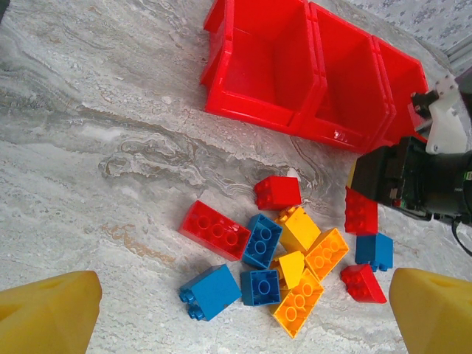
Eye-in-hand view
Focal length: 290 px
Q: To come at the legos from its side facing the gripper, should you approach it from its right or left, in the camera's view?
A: left
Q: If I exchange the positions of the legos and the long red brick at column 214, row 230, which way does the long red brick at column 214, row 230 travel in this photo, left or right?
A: right
